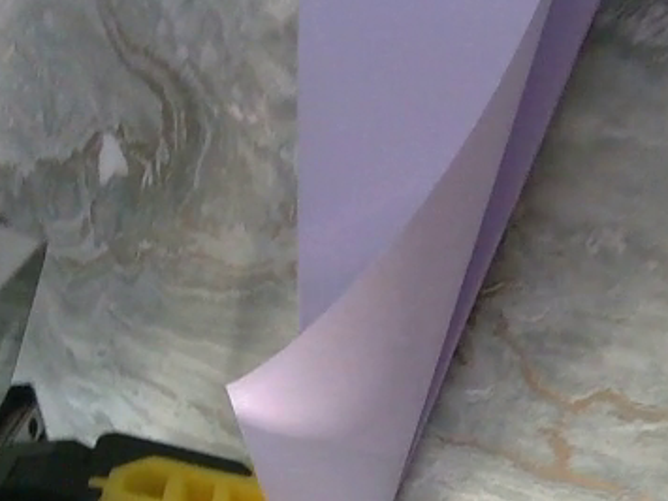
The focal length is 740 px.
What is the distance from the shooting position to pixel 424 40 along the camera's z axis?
0.153 m

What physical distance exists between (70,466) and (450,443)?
0.089 meters

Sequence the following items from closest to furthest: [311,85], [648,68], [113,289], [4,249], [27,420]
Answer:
[648,68]
[4,249]
[311,85]
[27,420]
[113,289]

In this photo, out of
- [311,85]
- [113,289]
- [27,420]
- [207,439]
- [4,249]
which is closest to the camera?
[4,249]

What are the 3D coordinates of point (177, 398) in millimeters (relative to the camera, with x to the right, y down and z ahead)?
(-51, 48, 242)

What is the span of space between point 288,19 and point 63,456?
0.121 meters

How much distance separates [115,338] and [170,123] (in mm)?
85

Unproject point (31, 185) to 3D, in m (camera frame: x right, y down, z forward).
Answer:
(-0.129, -0.027, 0.325)

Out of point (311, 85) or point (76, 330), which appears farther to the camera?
point (76, 330)

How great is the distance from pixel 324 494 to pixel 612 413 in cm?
6.4

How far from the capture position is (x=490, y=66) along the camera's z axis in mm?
138

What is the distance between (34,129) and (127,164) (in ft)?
0.269

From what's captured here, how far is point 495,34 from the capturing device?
0.451ft

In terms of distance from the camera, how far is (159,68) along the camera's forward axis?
9.50 inches

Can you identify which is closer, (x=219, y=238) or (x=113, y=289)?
(x=219, y=238)

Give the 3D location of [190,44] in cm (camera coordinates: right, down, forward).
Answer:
(-4.2, -6.2, 22.7)

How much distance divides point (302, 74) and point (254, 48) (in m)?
0.027

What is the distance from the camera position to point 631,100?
0.124 meters

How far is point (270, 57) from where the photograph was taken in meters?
0.199

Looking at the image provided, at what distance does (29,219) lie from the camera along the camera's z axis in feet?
1.079

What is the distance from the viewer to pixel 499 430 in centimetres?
14.7

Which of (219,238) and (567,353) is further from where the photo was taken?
(219,238)

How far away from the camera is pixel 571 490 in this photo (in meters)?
0.135
